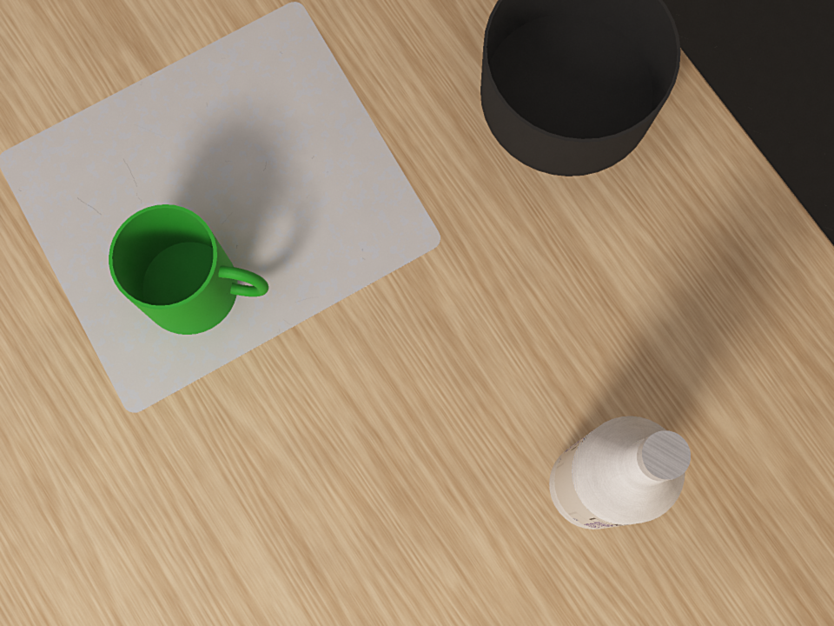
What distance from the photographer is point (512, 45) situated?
1.067m

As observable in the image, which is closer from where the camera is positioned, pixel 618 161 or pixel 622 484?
pixel 622 484

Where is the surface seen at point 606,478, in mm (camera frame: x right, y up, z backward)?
(130, -113, -771)

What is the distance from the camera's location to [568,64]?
1.063 metres

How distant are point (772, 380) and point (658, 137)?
24.6cm

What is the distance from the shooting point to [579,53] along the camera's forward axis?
1.066 metres

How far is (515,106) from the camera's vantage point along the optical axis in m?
1.054

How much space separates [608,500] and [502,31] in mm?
475

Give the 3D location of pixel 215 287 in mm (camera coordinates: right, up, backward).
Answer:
(-168, 21, -938)

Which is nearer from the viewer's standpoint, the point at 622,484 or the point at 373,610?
the point at 622,484

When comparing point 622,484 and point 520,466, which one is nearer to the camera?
point 622,484

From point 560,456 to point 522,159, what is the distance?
274mm

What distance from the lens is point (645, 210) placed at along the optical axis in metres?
1.037

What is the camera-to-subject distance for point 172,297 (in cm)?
101.6

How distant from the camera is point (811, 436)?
0.993 meters

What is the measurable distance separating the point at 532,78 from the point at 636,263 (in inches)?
7.88

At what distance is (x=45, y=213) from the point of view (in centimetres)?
103.7
